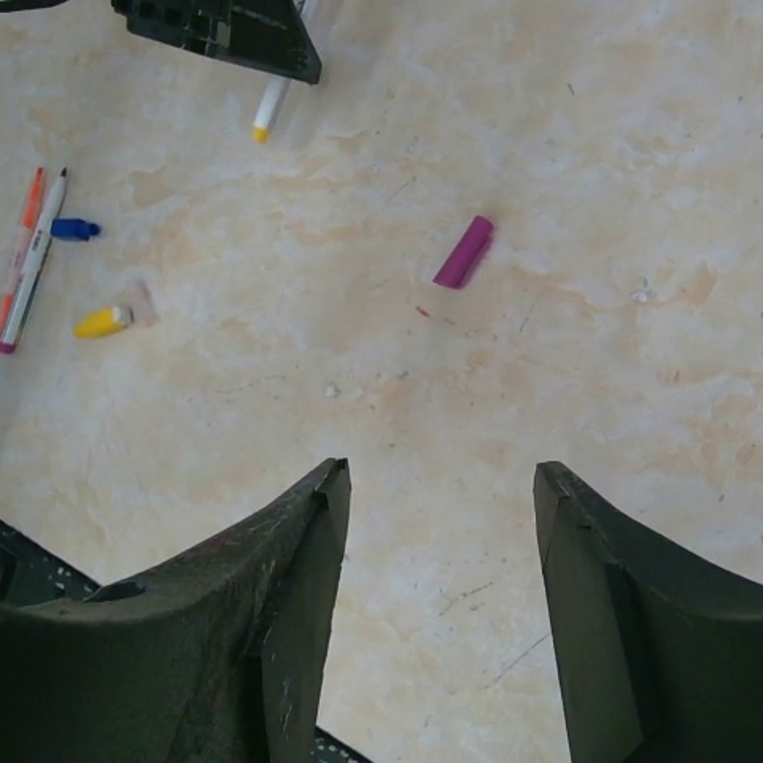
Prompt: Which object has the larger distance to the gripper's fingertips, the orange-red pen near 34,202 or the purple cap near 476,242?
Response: orange-red pen

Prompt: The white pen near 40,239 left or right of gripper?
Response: left

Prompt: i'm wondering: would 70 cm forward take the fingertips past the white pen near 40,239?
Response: yes

